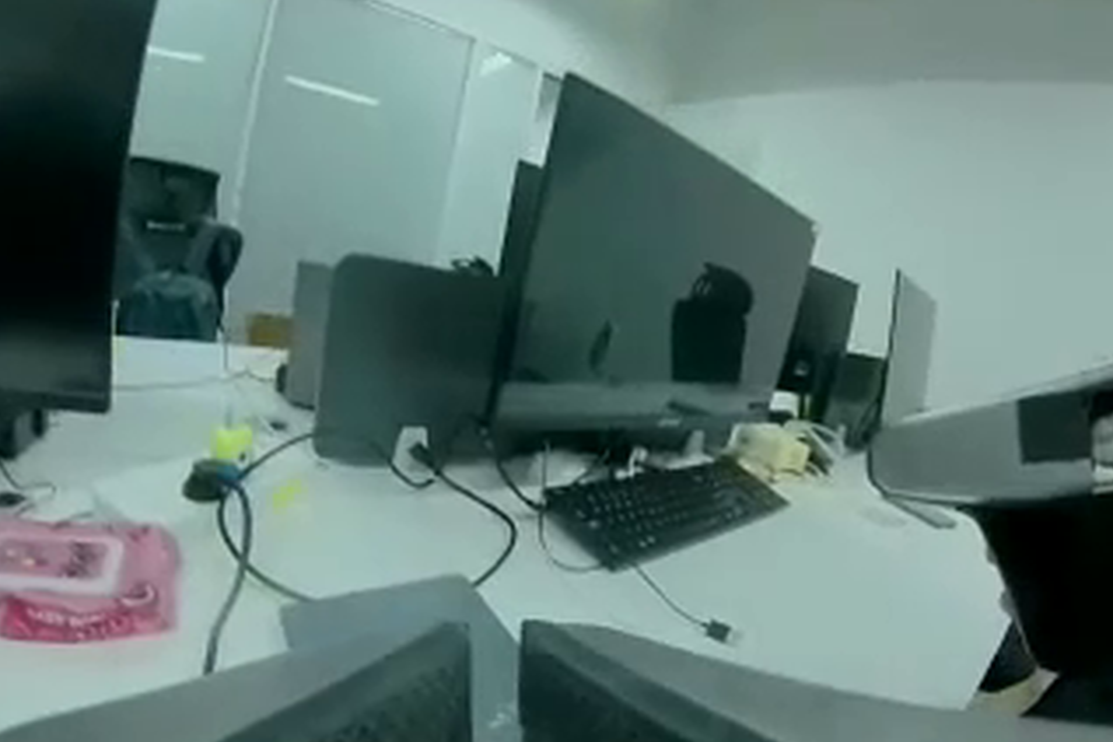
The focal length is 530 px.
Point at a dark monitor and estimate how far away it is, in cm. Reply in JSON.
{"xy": [656, 292], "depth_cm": 65.4}
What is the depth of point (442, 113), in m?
3.195
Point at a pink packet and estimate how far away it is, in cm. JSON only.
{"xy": [26, 582], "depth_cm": 26.6}
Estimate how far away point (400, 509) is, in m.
0.570
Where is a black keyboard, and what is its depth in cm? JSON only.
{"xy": [649, 516], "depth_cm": 62.1}
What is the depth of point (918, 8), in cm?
245.4
